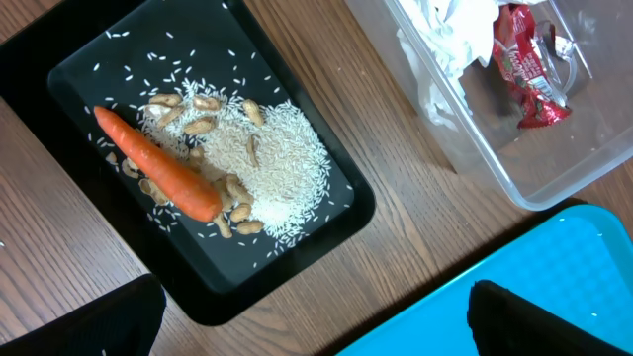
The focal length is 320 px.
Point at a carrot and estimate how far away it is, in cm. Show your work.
Location: (192, 194)
Edges: (95, 108), (216, 215)
Apparent size = sqrt((216 - 95)**2 + (215 - 108)**2) = 162 px
Physical size ~ 13.6 cm
Depth = focal length * physical size / apparent size = 320 * 13.6 / 162 = 26.9 cm
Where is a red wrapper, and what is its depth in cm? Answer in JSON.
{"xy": [546, 110], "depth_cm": 24.2}
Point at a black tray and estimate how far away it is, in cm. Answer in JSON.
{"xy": [214, 298], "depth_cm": 30.4}
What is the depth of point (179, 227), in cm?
29.7
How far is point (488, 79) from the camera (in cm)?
30.0
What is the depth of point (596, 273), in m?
0.332
